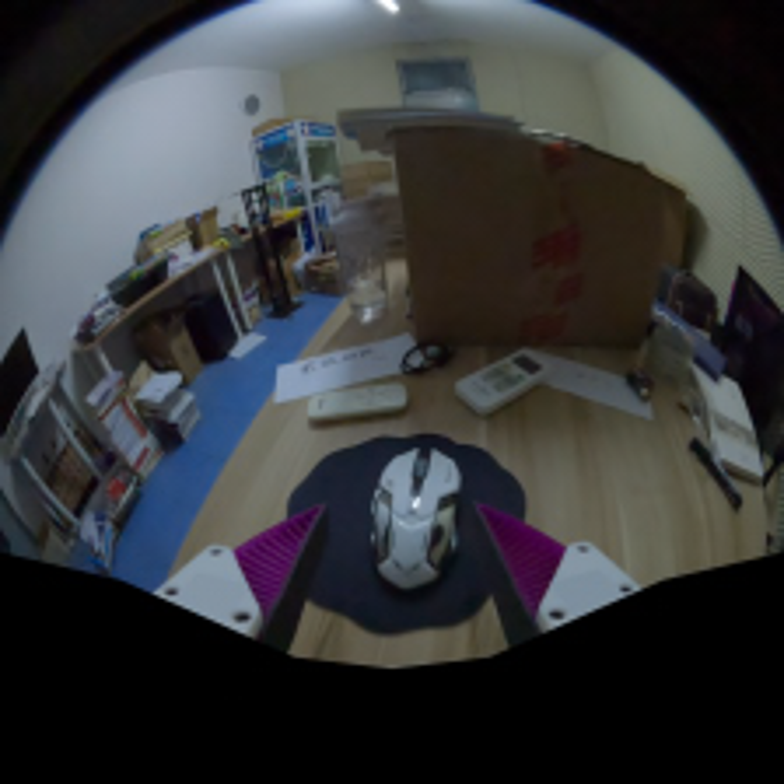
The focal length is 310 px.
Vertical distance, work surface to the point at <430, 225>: 18 cm
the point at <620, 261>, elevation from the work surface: 15 cm
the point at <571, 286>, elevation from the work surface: 10 cm
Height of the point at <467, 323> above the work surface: 4 cm
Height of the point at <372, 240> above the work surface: 15 cm
